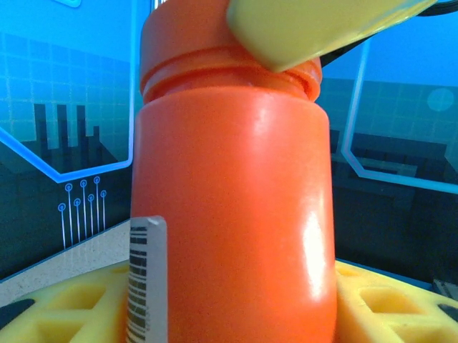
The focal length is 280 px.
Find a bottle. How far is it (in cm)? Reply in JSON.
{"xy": [232, 157], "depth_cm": 5.1}
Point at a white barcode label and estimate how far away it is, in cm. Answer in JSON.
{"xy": [147, 323], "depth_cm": 5.5}
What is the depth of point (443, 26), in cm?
51.8
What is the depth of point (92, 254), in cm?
57.1
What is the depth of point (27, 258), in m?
0.53
